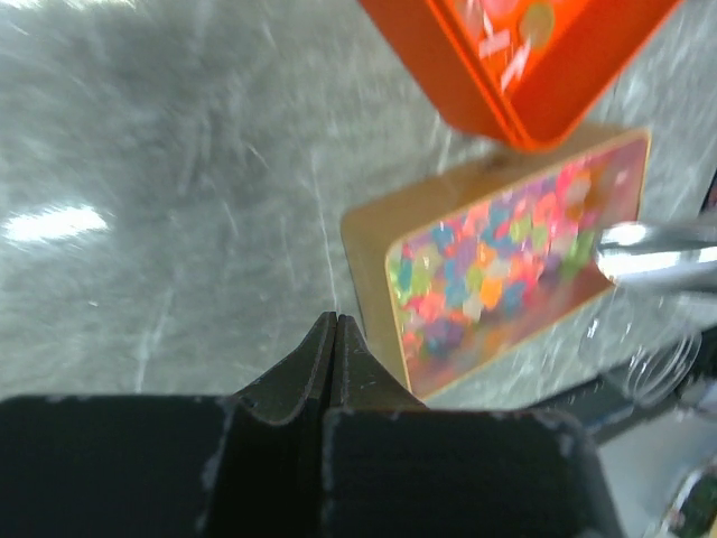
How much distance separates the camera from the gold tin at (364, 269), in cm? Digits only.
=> 24.3
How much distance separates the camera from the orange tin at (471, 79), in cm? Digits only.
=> 18.8
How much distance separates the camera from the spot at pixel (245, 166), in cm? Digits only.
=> 20.9
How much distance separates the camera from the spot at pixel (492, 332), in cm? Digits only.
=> 32.5
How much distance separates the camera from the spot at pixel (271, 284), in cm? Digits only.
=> 24.3
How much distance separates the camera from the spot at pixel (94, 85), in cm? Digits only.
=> 16.9
